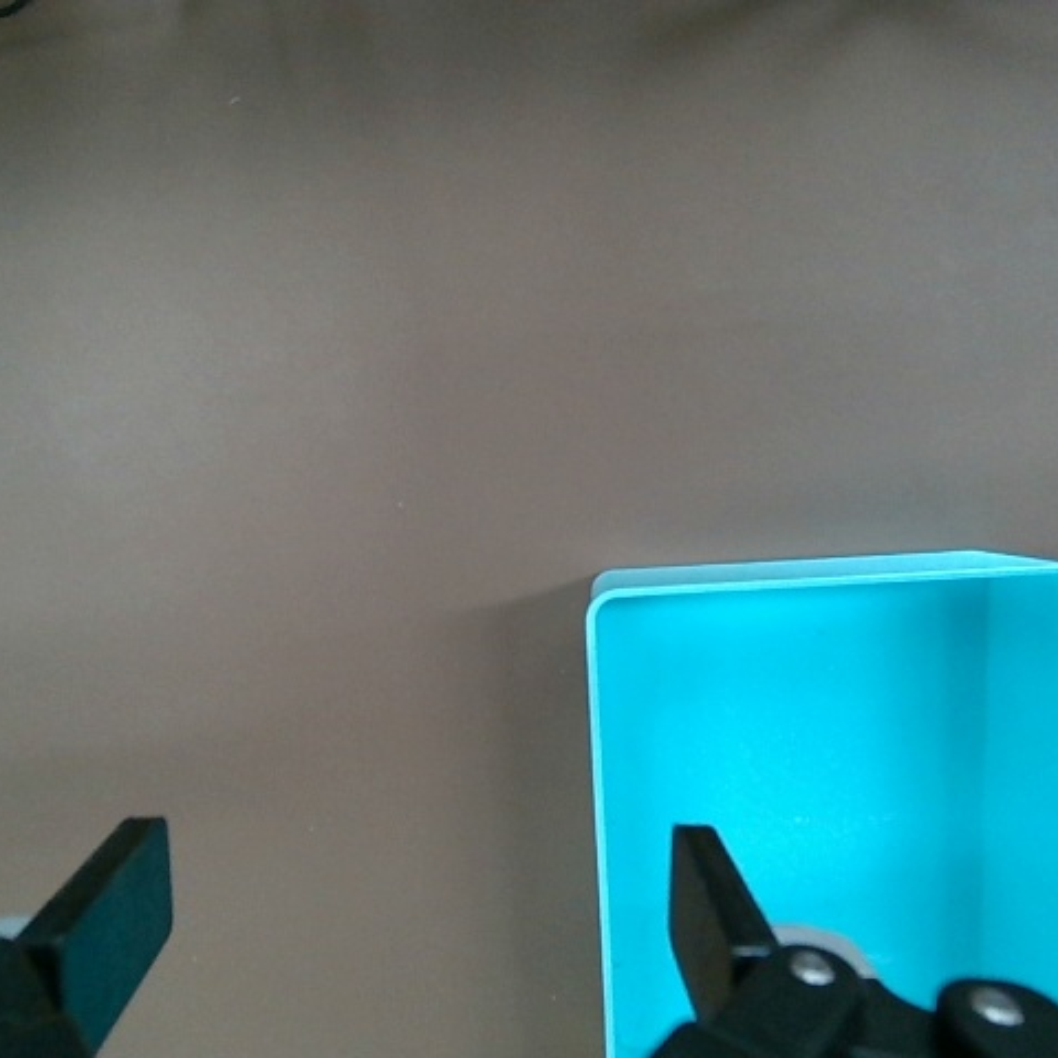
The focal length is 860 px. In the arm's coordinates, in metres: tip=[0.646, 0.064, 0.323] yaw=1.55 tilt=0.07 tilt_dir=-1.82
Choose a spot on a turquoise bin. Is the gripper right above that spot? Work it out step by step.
Turquoise bin: pixel (898, 728)
Spot straight below the gripper: (498, 580)
Offset right in the picture ≈ 0.224 m
Offset up in the picture ≈ -0.082 m
Picture right, in the arm's axes = (cos(yaw), sin(yaw)) = (cos(1.55), sin(1.55)) = (0.021, 1.000)
Picture up, in the arm's axes = (-sin(yaw), cos(yaw)) = (-1.000, 0.021)
Move = offset right × picture right + offset up × picture up = 0.224 × (0.021, 1.000) + (-0.082) × (-1.000, 0.021) = (0.087, 0.222) m
Target = tip + move = (0.646, 0.064) + (0.087, 0.222) = (0.733, 0.286) m
Length of the move = √(0.087² + 0.222²) = 0.238 m
Lined up (within 0.02 m)? 0.238 ≥ 0.02, so no
